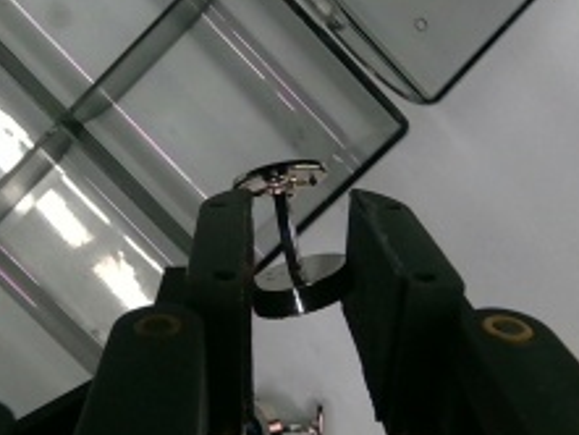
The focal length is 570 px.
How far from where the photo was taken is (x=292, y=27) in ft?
0.54

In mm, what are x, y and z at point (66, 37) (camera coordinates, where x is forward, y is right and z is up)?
(161, -65, 52)

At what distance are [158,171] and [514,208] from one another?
0.11 m

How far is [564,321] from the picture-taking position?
7.23 inches

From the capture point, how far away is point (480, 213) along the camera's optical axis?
17.7 centimetres

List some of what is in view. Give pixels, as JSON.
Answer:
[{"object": "small silver cufflink", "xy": [289, 255]}]

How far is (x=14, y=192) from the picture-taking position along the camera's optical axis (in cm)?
16.3

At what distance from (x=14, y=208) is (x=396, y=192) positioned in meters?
0.12

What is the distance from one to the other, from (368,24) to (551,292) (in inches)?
3.91

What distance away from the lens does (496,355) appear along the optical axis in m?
0.07

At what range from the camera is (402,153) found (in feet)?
0.57

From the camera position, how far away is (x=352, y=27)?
12.5cm

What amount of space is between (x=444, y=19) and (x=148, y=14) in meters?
0.09

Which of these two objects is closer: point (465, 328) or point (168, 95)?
point (465, 328)

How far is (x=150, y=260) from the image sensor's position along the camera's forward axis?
172 millimetres

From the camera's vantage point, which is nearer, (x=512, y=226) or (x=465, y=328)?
(x=465, y=328)

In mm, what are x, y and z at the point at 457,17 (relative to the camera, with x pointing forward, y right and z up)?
(168, 48, 58)
